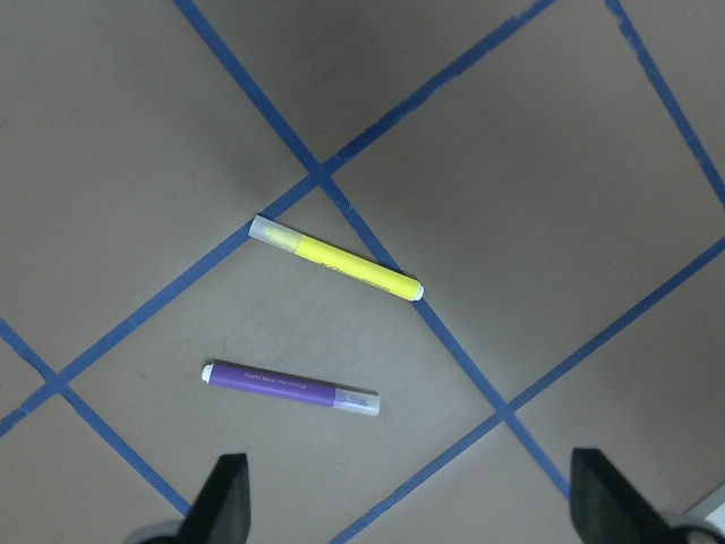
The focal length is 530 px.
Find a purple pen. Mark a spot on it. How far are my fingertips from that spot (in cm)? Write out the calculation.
Where the fingertips would meet: at (406, 462), depth ≈ 16.0 cm
Purple pen: at (222, 374), depth ≈ 38.1 cm
Ahead = object depth - fingertip depth = 38.1 - 16.0 = 22.1 cm
Right of the fingertips ≈ -11.6 cm
Down from the fingertips ≈ 1.5 cm
Total distance = √(ahead² + right² + down²) = √(22.1² + (-11.6)² + 1.5²) = 25.0 cm
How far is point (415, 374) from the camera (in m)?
0.408
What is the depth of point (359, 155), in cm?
37.3
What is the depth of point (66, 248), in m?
0.362
